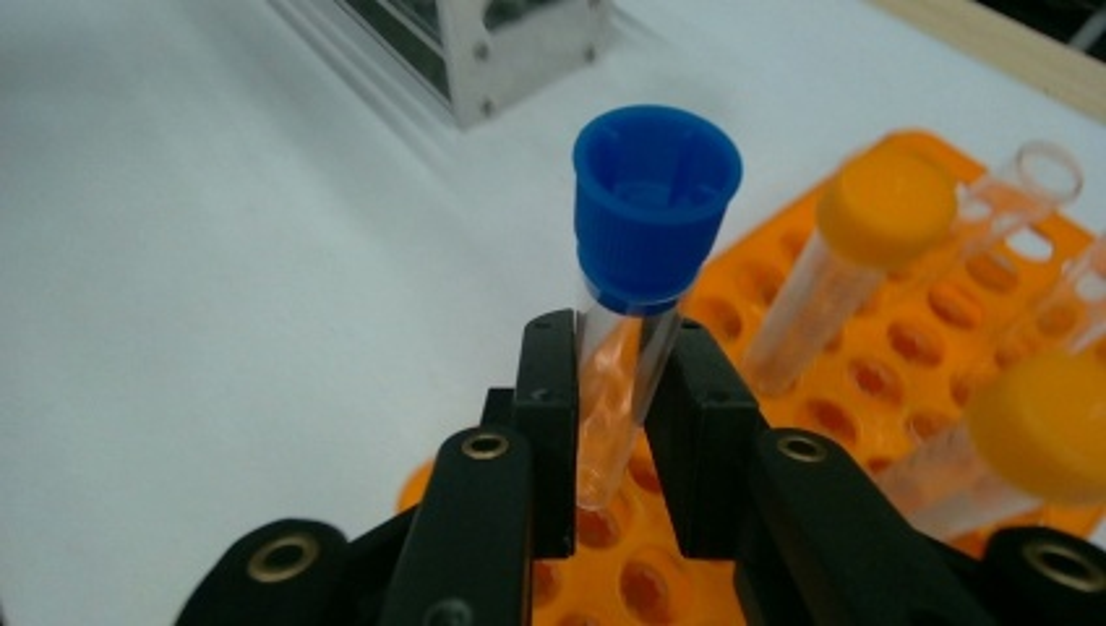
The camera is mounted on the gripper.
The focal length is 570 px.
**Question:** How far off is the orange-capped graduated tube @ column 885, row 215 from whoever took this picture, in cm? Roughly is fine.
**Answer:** about 10 cm

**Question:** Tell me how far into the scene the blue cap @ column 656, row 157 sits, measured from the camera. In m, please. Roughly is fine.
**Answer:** about 0.06 m

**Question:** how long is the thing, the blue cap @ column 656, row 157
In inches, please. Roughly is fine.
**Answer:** about 1 in

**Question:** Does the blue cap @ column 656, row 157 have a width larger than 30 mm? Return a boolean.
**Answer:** false

